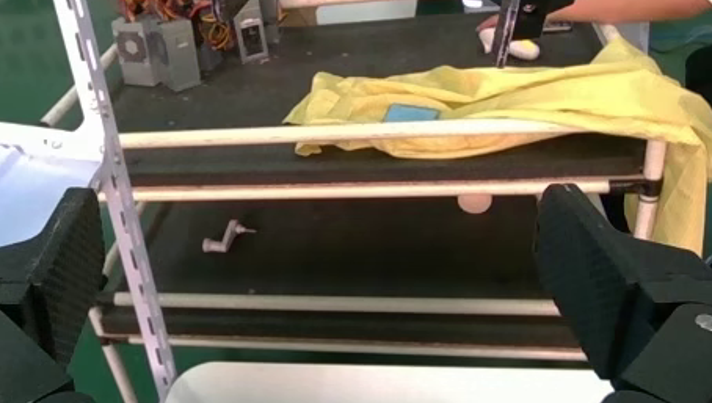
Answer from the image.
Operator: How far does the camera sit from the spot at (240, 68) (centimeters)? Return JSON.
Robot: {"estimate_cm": 155.8}
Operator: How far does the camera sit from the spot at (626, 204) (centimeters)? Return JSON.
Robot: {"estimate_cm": 120.9}
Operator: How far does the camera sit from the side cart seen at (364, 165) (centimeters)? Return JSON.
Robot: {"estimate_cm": 120.6}
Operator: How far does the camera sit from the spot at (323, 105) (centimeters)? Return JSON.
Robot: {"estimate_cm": 130.7}
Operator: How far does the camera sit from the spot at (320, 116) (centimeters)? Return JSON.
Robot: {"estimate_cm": 129.0}
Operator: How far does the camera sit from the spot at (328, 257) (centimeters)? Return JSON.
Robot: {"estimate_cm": 161.1}
